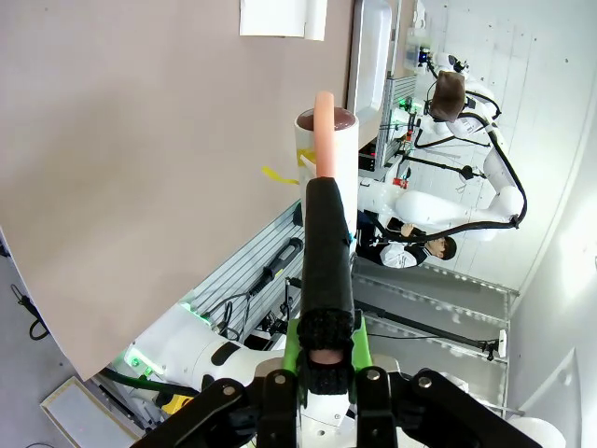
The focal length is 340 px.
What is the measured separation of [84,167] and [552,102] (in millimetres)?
3888

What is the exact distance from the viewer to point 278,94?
52.5cm

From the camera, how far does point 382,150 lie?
214.7 centimetres

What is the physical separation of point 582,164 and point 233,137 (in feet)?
12.419

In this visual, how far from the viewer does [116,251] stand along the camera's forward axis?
326 mm

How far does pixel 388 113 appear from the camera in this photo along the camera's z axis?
2.033 metres

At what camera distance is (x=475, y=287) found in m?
3.908

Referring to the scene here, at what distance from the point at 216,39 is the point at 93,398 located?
4.912ft

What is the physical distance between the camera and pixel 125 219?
0.328m

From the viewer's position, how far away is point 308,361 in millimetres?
111

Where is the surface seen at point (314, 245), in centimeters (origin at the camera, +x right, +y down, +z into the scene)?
(0.6, 0.7, 13.6)

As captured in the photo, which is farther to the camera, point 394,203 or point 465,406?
point 394,203

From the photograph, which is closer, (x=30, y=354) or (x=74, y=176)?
(x=74, y=176)

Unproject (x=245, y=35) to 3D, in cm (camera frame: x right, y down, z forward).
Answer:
(-7.2, -26.0, 40.2)

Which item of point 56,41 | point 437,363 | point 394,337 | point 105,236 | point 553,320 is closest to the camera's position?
point 56,41

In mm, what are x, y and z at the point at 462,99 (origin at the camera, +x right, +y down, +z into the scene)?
(503, -401, 913)

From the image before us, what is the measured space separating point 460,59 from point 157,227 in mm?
3679

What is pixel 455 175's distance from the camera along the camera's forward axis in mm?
3542

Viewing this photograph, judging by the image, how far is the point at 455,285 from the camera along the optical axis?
12.905 feet

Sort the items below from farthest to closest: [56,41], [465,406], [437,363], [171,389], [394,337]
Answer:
[394,337], [437,363], [171,389], [56,41], [465,406]

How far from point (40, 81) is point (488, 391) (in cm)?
367.8

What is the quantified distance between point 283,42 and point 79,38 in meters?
0.346
